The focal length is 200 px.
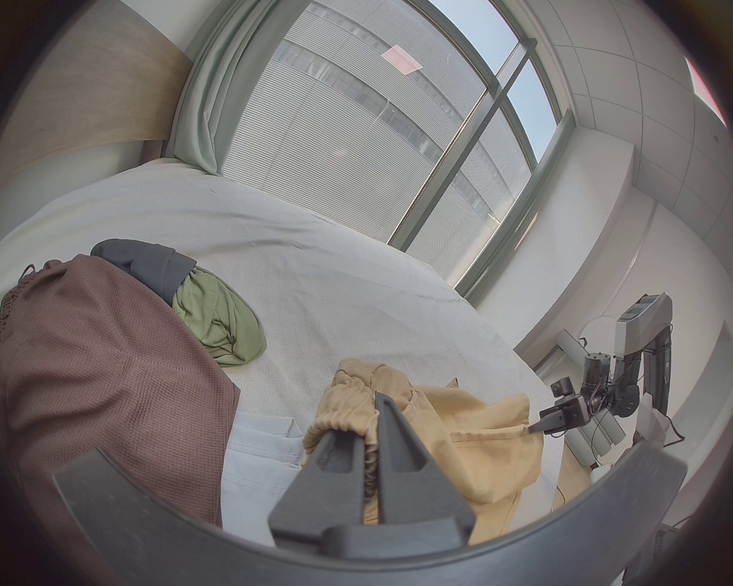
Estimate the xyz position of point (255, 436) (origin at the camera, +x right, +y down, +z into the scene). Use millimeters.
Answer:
(-101, 131, 141)

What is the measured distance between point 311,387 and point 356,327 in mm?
166

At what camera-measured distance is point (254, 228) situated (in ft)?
1.570

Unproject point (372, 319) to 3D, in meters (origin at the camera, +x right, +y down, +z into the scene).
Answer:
(0.015, 0.059, 0.438)

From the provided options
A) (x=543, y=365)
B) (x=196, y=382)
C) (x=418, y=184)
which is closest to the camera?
(x=196, y=382)

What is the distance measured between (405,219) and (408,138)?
0.600m

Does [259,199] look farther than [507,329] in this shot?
No

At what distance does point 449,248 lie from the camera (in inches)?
69.21

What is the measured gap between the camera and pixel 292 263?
44.7cm

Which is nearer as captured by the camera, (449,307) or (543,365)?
(449,307)

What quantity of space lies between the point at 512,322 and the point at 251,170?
245.1 centimetres

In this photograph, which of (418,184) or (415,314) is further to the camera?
(418,184)

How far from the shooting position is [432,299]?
84.3 cm

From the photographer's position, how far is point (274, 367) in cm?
22.3

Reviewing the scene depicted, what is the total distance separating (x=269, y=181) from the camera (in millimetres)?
975

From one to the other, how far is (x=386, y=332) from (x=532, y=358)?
2.573 metres

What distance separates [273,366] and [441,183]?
1.541m

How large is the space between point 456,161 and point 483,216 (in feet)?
2.336

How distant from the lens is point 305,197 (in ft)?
3.672

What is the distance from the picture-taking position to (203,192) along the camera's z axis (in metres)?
0.485

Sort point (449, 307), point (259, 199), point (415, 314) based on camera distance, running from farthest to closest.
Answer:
point (449, 307), point (259, 199), point (415, 314)

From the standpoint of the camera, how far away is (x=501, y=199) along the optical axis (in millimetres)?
1630

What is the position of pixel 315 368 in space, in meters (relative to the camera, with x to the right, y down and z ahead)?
(-0.069, 0.103, 0.256)
